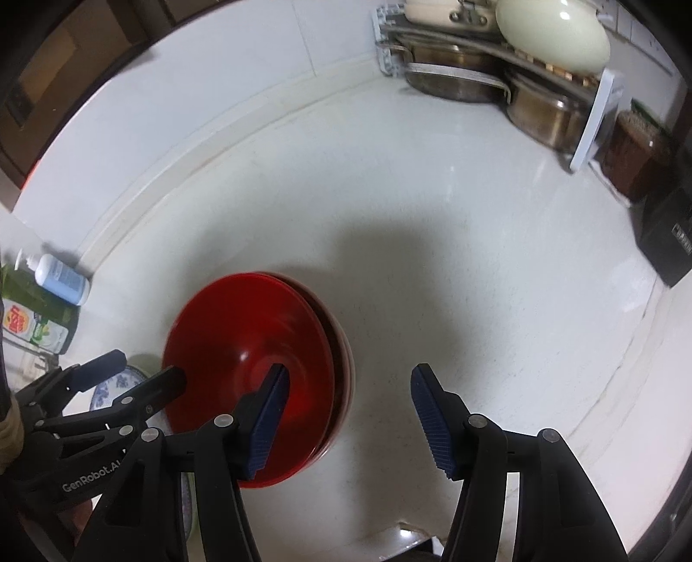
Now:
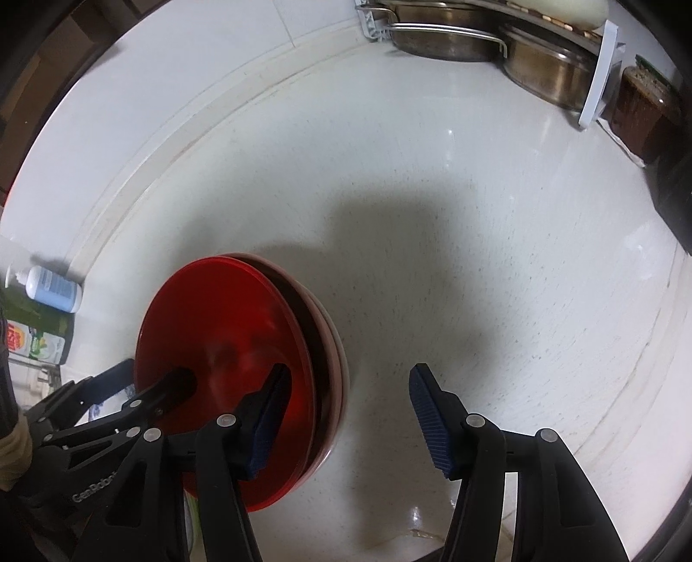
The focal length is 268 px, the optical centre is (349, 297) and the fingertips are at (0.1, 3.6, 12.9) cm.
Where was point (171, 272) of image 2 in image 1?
[197, 281]
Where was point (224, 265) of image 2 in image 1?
[258, 279]
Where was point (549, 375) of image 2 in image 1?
[523, 390]
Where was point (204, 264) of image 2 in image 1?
[239, 278]
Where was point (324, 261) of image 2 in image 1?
[334, 284]
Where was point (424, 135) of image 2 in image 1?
[429, 172]
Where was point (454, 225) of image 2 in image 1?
[448, 259]
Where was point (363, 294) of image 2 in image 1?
[366, 314]
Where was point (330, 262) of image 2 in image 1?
[338, 284]
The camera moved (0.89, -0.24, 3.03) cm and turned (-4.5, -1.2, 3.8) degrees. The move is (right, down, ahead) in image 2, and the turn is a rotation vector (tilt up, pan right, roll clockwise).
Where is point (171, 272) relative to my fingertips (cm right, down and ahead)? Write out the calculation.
In image 1: (197, 281)
Lens distortion: too large to triangulate
Depth by eye ≈ 23.2 cm
Right of the camera ≈ -18.5 cm
Down from the camera ≈ -2.6 cm
From the fingertips = (right, down, depth) - fingertips = (-18.5, -2.6, 23.2) - (0.1, 3.6, 12.9) = (-18.6, -6.2, 10.3) cm
Would the fingertips close on that exact spot? no
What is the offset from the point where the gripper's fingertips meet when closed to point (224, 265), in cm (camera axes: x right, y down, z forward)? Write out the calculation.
In image 1: (258, 279)
Lens distortion: too large to triangulate
Depth by eye ≈ 11.2 cm
Right of the camera ≈ -5.7 cm
Down from the camera ≈ -1.5 cm
From the fingertips = (right, down, depth) - fingertips = (-5.7, -1.5, 11.2) - (0.1, 3.6, 12.9) = (-5.8, -5.1, -1.7) cm
Would the fingertips close on that exact spot? no
